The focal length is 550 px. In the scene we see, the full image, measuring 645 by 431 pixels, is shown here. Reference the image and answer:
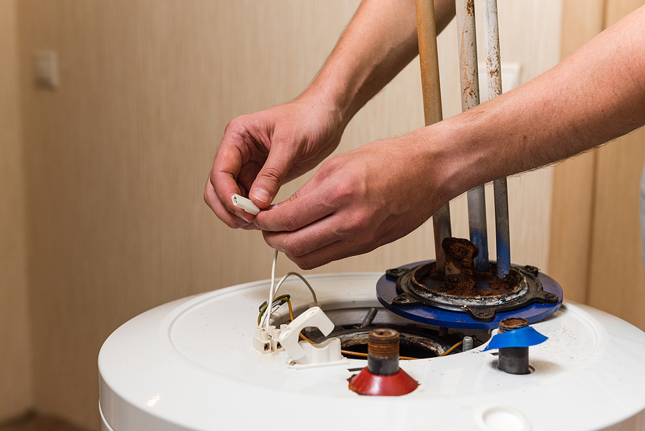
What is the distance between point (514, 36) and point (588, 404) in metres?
0.81

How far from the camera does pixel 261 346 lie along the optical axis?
1.72ft

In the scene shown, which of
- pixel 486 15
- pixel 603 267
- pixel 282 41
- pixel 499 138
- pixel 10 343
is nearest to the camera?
pixel 499 138

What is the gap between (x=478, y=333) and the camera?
2.10 feet

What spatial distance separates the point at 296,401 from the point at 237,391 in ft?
0.17

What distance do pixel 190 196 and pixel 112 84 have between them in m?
0.38

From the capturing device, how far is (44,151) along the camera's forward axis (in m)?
1.62

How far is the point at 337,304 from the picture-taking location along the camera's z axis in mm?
713

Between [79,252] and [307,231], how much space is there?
1.29 meters

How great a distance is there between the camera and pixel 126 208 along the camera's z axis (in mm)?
1521

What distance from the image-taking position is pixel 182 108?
137 centimetres

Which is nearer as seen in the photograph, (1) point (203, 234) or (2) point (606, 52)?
(2) point (606, 52)

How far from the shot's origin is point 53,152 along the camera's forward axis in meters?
1.61

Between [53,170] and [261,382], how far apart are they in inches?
55.6

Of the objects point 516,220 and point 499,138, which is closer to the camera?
point 499,138

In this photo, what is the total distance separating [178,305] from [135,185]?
911mm

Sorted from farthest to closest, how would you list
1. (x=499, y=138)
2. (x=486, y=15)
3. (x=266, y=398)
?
(x=486, y=15)
(x=499, y=138)
(x=266, y=398)

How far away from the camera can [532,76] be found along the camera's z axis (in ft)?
3.45

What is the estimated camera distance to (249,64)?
1275mm

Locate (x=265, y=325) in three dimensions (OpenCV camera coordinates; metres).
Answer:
(-0.06, 0.11, 0.53)

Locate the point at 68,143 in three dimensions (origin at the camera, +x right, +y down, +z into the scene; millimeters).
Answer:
(-731, -208, 1576)

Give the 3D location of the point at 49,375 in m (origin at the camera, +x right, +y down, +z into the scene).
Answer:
(-0.87, 0.51, 1.75)

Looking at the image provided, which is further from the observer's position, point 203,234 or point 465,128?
point 203,234
